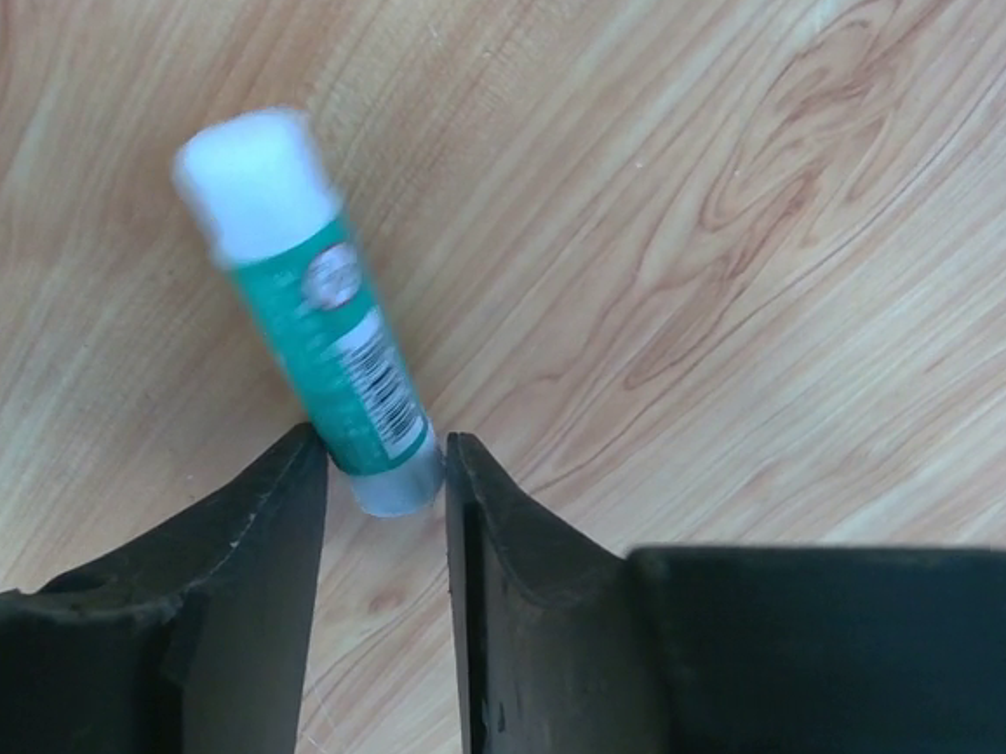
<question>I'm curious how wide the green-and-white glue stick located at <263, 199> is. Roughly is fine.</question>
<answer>Maybe 2 cm.</answer>
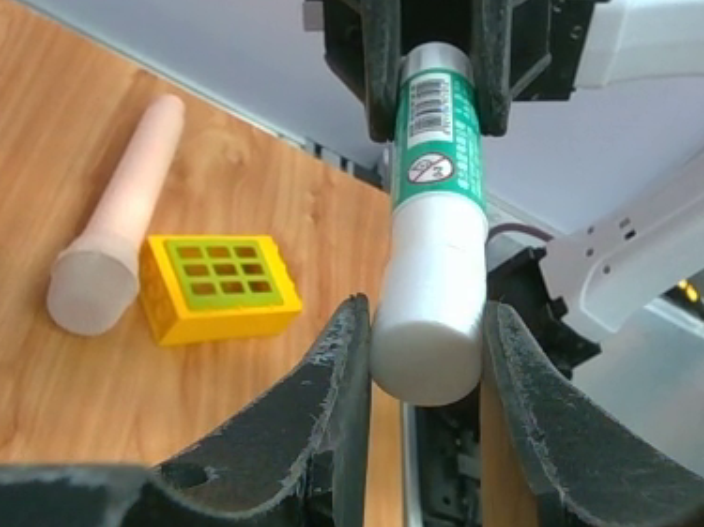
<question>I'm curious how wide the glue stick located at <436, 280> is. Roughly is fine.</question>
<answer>Maybe 2 cm.</answer>
